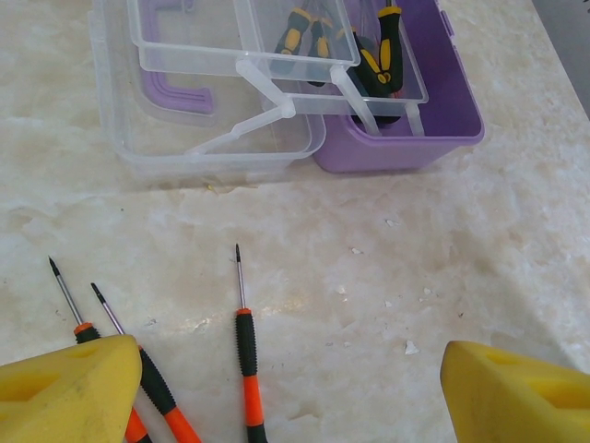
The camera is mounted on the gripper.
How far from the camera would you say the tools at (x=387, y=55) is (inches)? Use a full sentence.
In this image, the depth of the tools at (x=387, y=55) is roughly 11.1 inches.
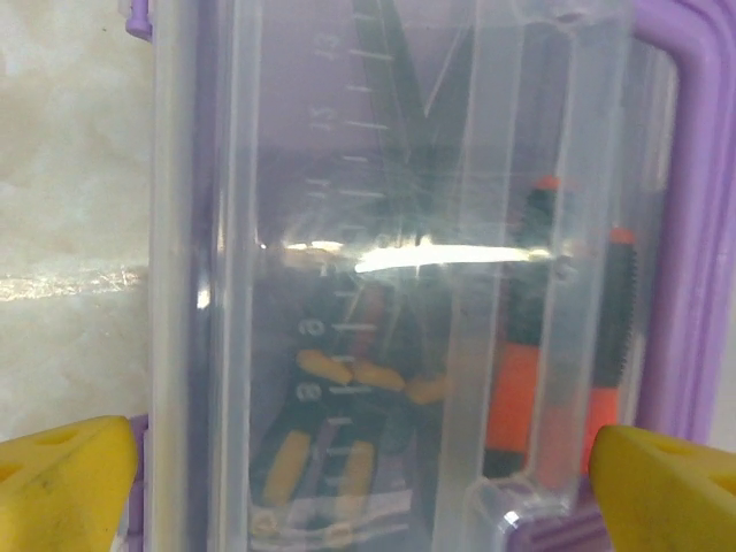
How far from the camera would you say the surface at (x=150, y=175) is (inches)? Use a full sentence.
In this image, the depth of the surface at (x=150, y=175) is roughly 6.8 inches.
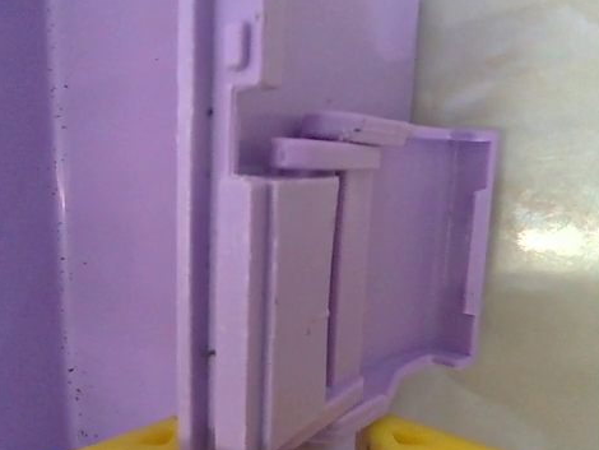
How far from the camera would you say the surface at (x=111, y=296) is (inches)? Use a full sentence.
In this image, the depth of the surface at (x=111, y=296) is roughly 6.5 inches.
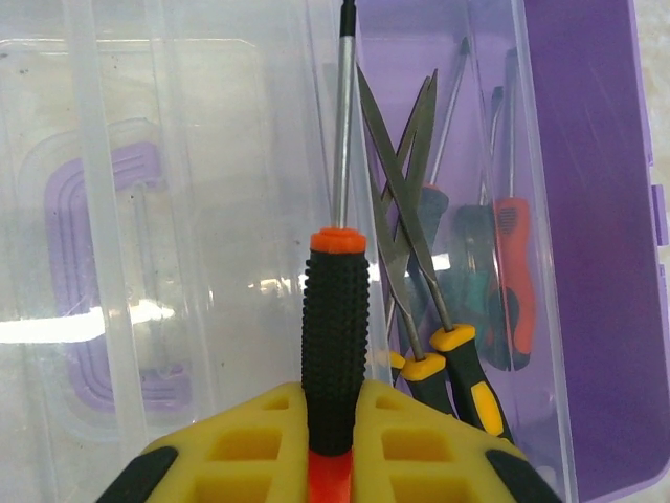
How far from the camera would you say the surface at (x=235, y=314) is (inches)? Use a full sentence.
In this image, the depth of the surface at (x=235, y=314) is roughly 8.6 inches.
